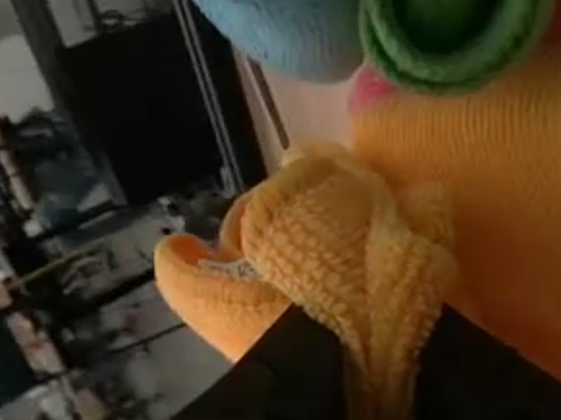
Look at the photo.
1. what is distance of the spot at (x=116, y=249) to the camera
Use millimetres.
3116 mm
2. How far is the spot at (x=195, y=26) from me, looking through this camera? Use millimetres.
373 mm
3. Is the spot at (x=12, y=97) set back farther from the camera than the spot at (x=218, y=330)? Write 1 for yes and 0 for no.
1
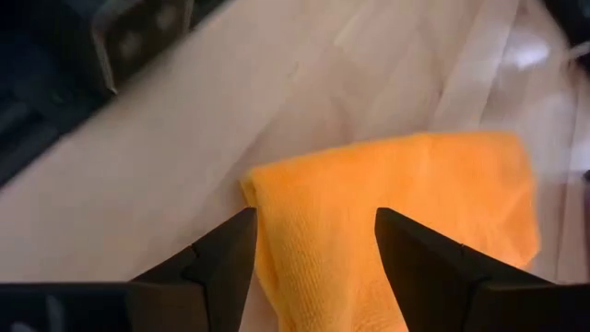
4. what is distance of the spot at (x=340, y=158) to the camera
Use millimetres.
159 mm
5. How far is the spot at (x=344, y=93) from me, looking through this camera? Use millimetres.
184 mm
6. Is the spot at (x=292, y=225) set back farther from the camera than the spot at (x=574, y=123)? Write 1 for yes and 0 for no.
0
